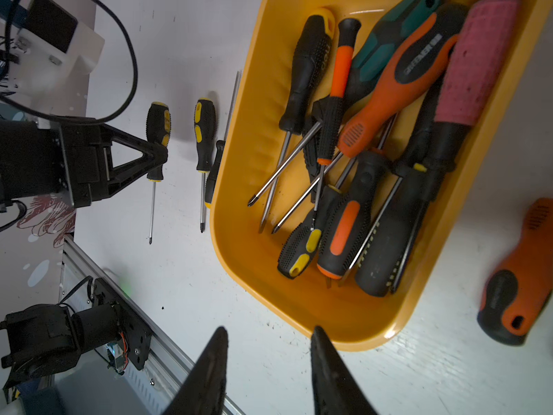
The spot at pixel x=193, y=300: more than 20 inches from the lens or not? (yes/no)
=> No
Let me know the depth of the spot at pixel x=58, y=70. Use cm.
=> 17.2 centimeters
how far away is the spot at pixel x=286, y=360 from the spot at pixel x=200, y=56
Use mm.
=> 359 millimeters
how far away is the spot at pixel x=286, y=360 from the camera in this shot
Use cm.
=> 24.4 centimeters
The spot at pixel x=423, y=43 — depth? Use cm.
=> 14.6 centimeters
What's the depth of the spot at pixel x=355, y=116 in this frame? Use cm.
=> 17.7 centimeters
